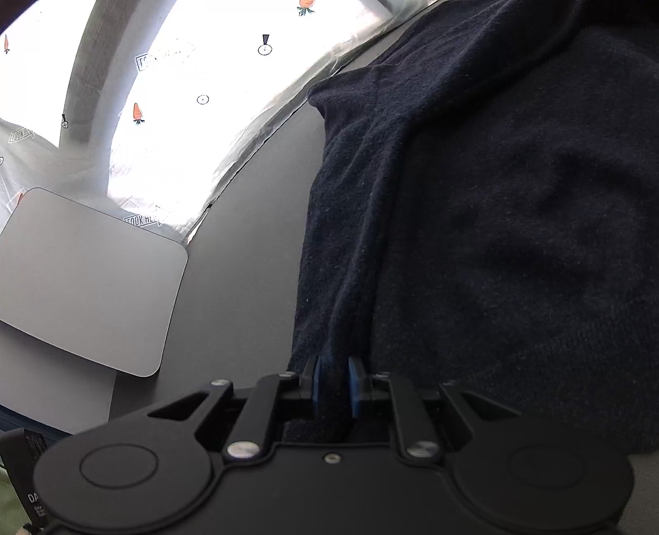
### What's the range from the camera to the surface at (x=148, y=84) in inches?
18.9

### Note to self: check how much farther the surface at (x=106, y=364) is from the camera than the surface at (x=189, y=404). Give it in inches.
18.2

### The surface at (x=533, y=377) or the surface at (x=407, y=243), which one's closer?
surface at (x=533, y=377)

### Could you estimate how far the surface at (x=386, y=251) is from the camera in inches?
7.1

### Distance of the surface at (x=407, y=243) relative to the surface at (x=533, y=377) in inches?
4.2

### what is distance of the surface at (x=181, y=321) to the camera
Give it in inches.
23.5

